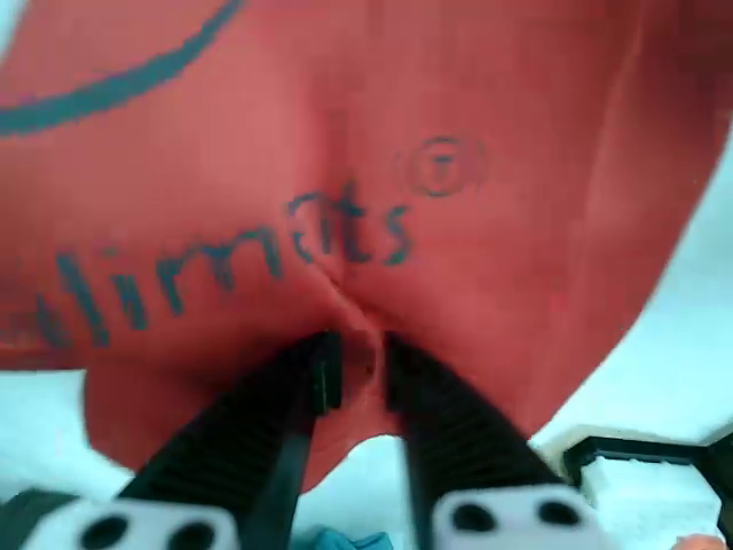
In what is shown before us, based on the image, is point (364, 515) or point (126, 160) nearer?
point (126, 160)

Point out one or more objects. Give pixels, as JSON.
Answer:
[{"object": "printed red shirt", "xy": [344, 172]}]

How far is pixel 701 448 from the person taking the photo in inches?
8.31

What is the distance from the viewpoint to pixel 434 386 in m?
0.111

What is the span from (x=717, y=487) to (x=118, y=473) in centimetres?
23.0

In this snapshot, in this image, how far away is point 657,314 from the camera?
16.7 cm

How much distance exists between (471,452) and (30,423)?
0.476ft

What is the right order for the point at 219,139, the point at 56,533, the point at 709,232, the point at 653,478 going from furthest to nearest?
the point at 653,478 > the point at 709,232 > the point at 219,139 > the point at 56,533

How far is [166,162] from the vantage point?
0.114 meters

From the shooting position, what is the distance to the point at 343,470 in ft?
0.642

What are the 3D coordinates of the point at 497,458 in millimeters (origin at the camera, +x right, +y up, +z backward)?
(24, -32, -88)

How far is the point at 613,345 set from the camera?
0.167 m

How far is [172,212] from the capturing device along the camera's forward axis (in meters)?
0.121

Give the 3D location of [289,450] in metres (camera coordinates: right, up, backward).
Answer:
(-0.012, -0.034, -0.098)

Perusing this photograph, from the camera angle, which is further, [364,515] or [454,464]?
[364,515]

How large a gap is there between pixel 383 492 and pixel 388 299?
10.4cm

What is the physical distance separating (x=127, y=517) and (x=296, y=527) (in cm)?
15.7

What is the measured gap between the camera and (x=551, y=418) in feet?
0.612
